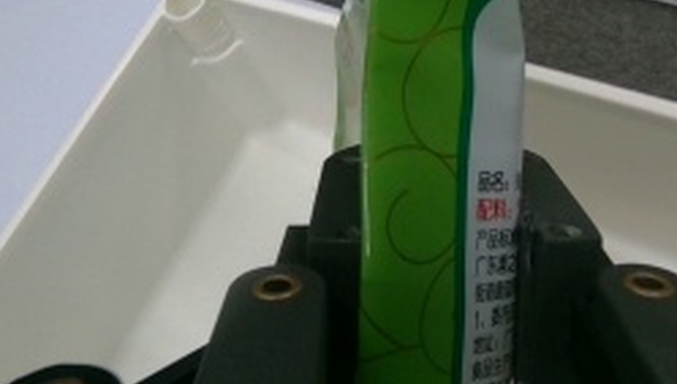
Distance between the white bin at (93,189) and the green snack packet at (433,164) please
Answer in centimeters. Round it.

18 centimeters

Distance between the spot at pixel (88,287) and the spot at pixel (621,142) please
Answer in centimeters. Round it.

20 centimeters

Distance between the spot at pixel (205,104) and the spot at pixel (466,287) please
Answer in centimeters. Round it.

20 centimeters

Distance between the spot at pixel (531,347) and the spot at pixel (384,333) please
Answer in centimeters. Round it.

2 centimeters

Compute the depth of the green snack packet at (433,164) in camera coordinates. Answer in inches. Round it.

3 inches

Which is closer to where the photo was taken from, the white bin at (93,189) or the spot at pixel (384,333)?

The spot at pixel (384,333)

